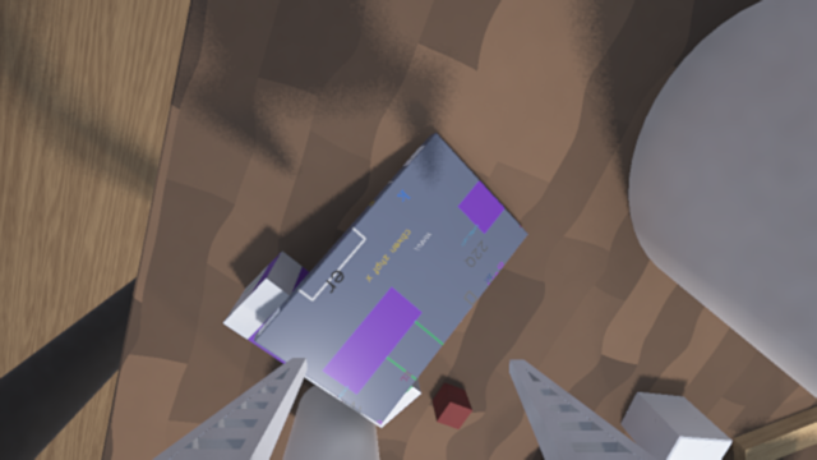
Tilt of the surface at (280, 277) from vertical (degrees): 0
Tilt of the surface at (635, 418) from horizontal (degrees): 90
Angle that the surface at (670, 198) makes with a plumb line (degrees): 9
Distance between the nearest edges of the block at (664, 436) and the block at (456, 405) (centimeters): 13.8
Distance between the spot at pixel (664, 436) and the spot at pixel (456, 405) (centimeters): 15.1
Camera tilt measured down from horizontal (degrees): 70
